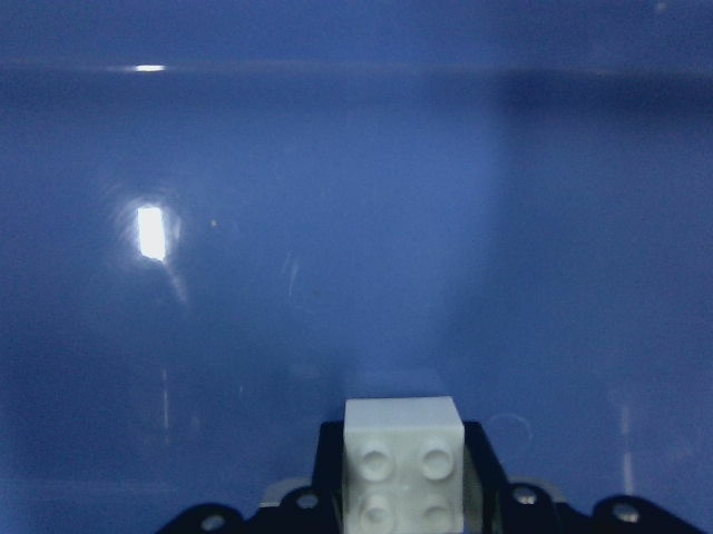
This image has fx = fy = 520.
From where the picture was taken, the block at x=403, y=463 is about 5.5 inches away.
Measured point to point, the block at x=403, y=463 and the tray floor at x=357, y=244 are 2.4 inches apart.
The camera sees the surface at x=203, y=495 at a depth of 6.7 inches.
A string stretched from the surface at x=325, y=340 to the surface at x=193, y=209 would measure 2.1 inches.
